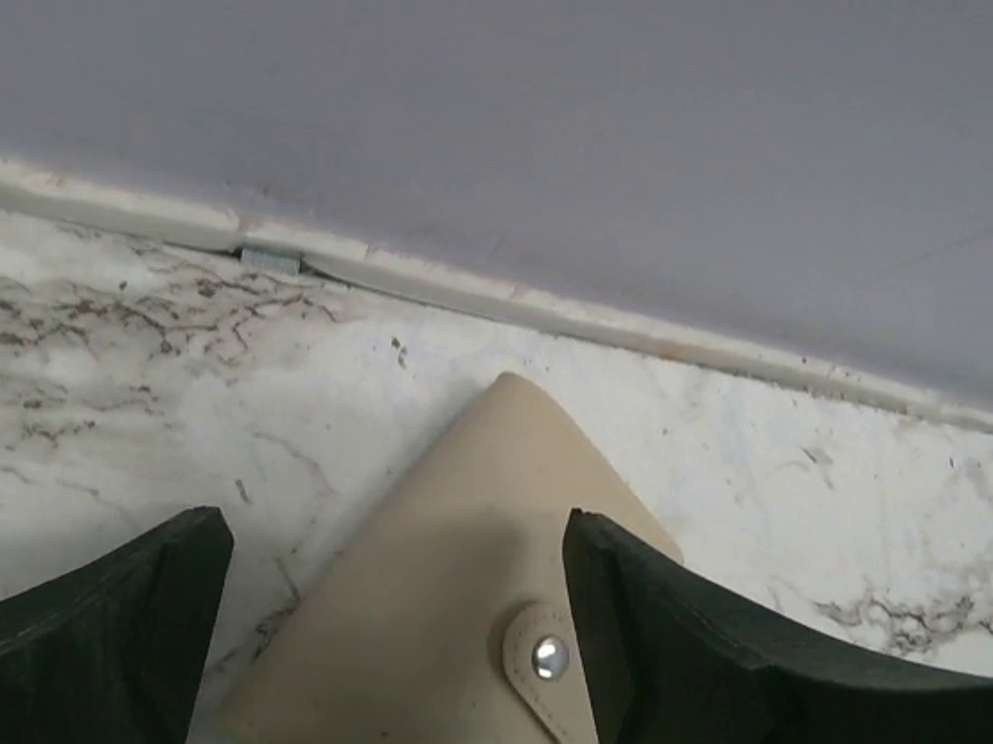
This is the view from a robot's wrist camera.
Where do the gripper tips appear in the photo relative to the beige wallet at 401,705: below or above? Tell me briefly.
The gripper tips appear above the beige wallet at 401,705 in the photo.
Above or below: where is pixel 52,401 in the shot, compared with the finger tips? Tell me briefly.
Pixel 52,401 appears above the finger tips in the shot.
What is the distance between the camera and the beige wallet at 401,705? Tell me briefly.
14.5 centimetres.
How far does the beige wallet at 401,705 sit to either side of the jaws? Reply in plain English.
0.2 centimetres right to line up with the beige wallet at 401,705.
